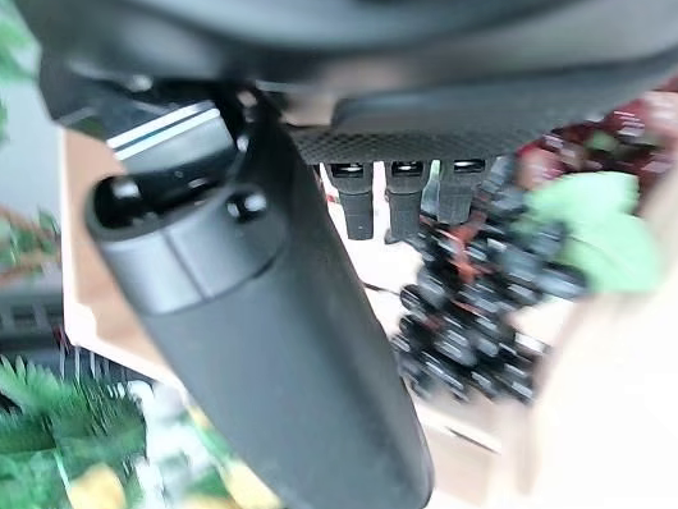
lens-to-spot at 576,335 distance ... 24.1 cm
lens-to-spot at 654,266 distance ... 17.5 cm
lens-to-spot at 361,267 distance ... 31.5 cm
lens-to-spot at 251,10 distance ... 4.3 cm
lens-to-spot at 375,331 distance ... 7.3 cm
